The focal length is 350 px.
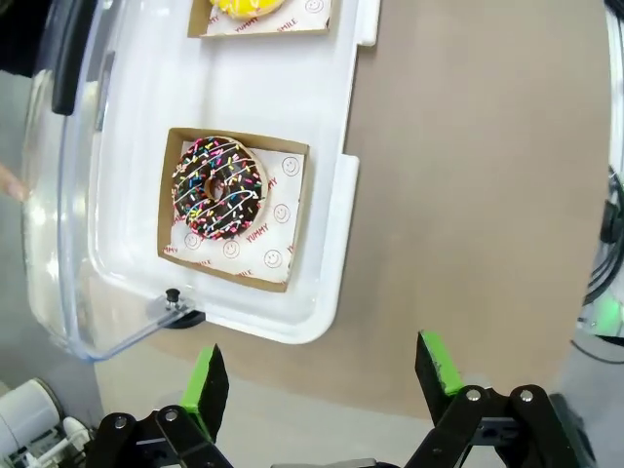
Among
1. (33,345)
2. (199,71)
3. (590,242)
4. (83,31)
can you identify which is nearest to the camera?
(83,31)

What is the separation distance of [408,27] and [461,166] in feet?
0.45

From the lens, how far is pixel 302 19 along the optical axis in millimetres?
287

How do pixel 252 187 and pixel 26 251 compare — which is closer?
pixel 26 251

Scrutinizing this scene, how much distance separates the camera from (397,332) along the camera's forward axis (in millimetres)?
327

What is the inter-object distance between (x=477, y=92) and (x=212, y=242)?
11.23 inches

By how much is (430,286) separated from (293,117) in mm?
199

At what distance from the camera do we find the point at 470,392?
9.0cm

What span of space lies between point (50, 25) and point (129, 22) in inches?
8.34

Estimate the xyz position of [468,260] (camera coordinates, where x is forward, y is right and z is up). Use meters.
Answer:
(0.300, 0.144, -0.020)

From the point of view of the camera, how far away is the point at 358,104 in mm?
300

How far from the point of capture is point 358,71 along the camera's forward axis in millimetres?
295

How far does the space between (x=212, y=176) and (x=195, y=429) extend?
9.61 inches

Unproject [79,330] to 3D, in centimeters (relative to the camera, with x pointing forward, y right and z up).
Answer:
(20.2, -16.0, -6.3)

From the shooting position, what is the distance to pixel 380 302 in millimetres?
326

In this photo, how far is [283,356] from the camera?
1.182ft

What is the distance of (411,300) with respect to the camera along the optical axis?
31.9 centimetres

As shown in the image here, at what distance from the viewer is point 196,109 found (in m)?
0.33

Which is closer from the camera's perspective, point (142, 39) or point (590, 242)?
point (590, 242)

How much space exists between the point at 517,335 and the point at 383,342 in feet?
0.45

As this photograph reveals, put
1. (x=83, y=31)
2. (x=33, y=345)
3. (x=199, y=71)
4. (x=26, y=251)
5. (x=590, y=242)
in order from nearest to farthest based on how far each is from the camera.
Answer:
(x=83, y=31), (x=26, y=251), (x=590, y=242), (x=199, y=71), (x=33, y=345)

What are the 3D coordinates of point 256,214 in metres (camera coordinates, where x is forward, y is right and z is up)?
(0.307, -0.048, 0.022)

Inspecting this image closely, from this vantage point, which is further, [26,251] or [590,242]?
[590,242]
